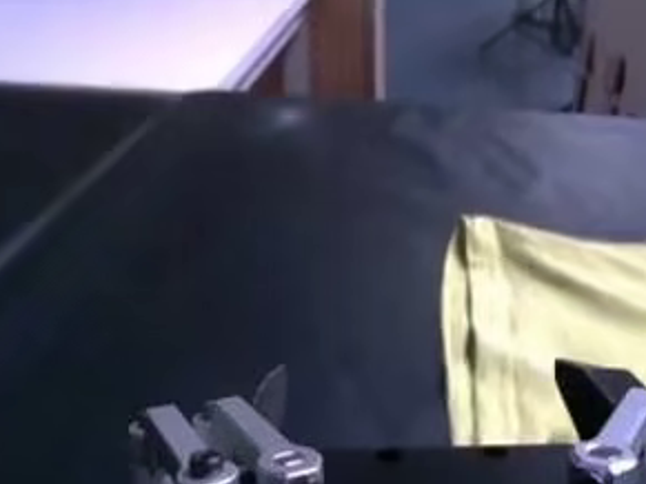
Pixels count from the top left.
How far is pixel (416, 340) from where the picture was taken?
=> 375 mm
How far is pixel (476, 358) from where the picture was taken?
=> 358 mm
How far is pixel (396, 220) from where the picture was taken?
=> 468 mm
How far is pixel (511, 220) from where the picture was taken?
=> 470 mm
